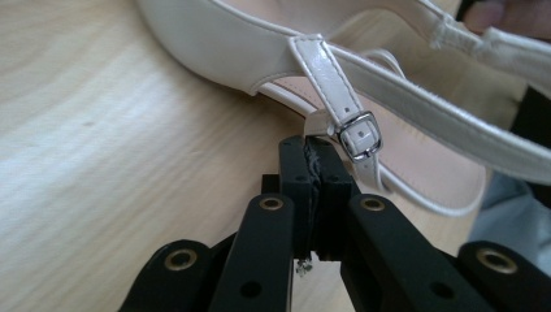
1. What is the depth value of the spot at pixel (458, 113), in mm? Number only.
77
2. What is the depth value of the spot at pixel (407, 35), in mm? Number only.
237
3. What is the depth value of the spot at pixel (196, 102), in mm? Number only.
141
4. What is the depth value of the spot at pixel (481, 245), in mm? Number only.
63
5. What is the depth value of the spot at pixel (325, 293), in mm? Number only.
154
